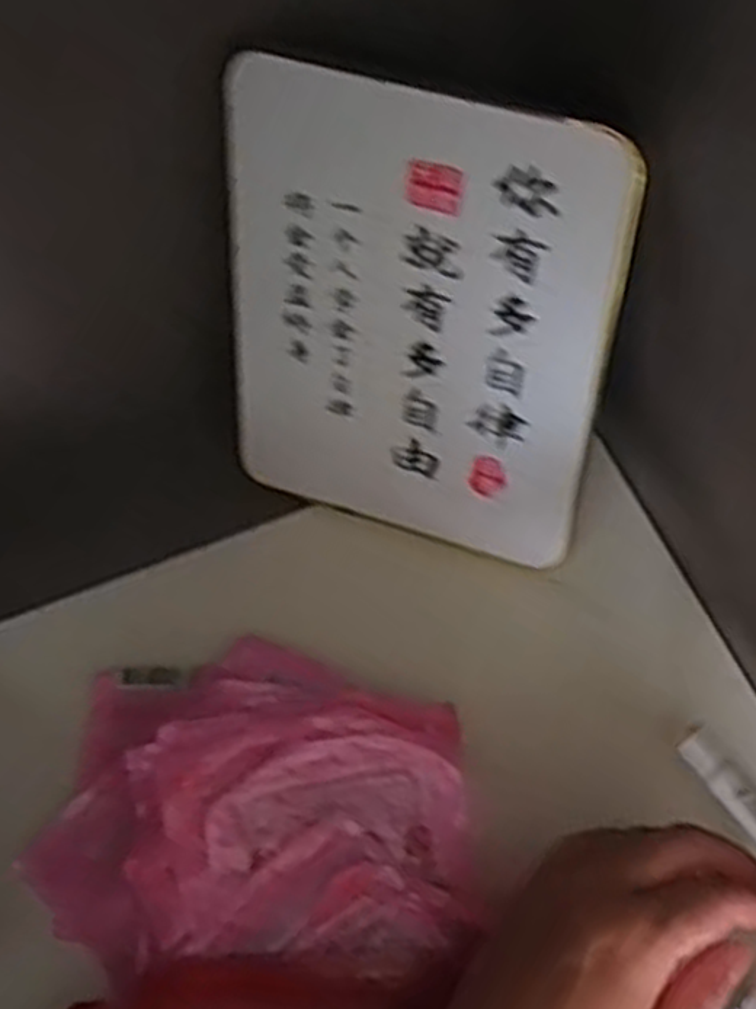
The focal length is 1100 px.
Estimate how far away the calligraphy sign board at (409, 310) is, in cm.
54.5
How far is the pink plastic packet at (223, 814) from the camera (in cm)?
51.6
